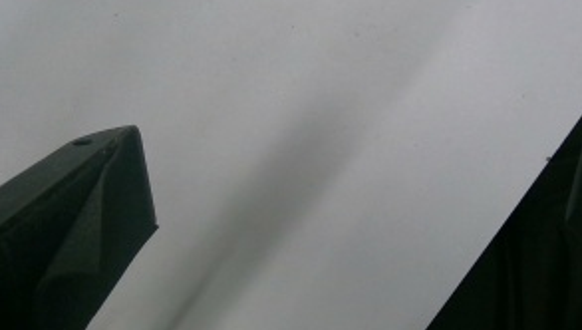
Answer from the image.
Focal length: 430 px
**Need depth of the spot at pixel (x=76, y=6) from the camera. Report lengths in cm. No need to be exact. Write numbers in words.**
fourteen centimetres

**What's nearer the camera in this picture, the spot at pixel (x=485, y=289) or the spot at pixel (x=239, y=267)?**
the spot at pixel (x=239, y=267)

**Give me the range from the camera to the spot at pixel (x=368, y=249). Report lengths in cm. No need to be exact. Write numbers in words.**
seventeen centimetres

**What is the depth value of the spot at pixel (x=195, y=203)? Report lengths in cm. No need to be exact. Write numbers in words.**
sixteen centimetres

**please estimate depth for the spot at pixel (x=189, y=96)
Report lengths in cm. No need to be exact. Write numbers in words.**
fifteen centimetres

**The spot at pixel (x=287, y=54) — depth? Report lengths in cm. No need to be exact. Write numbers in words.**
fifteen centimetres

